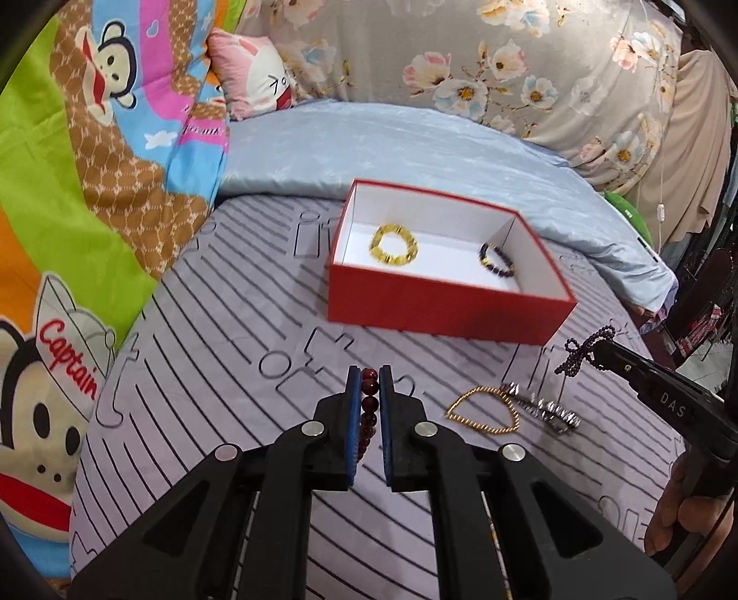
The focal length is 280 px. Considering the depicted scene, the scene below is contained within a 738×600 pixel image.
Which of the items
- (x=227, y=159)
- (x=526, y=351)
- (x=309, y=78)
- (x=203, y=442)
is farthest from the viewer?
(x=309, y=78)

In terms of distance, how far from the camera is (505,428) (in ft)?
0.638

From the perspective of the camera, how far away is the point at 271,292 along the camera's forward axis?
0.265m

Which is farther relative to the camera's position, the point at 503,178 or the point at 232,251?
the point at 503,178

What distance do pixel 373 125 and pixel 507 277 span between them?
632mm

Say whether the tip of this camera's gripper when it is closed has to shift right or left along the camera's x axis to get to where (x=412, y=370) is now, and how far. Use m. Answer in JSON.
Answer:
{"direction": "right", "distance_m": 0.036}

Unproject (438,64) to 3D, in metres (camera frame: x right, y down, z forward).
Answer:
(0.263, -0.893, 0.779)

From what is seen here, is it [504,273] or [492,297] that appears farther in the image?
[504,273]

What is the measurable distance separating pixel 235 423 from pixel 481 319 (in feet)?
0.701

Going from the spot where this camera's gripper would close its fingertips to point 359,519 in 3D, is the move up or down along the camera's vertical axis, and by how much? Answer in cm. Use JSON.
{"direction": "down", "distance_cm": 10.4}

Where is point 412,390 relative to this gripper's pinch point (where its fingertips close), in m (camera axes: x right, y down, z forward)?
(0.034, 0.036, 0.082)

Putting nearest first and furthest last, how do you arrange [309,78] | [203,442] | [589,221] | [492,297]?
[203,442]
[492,297]
[589,221]
[309,78]

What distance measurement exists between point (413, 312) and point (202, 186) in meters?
0.359

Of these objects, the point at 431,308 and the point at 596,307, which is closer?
the point at 431,308

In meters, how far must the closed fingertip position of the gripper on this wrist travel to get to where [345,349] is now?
0.104

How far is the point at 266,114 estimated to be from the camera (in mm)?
736

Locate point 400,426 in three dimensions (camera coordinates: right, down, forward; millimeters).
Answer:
(9, 37, 77)

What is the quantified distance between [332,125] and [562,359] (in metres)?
0.733

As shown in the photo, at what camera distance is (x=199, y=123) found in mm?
435

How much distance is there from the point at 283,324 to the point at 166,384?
0.117 m

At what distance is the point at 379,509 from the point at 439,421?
0.262 ft

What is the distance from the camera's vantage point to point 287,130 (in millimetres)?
577

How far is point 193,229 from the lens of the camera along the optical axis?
13.28 inches

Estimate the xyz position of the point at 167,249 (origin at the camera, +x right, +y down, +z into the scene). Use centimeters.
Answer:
(-28.0, -7.0, 31.8)

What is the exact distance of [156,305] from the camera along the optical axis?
0.228 metres

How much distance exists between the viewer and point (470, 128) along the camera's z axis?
2.909 feet

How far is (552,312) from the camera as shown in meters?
0.222
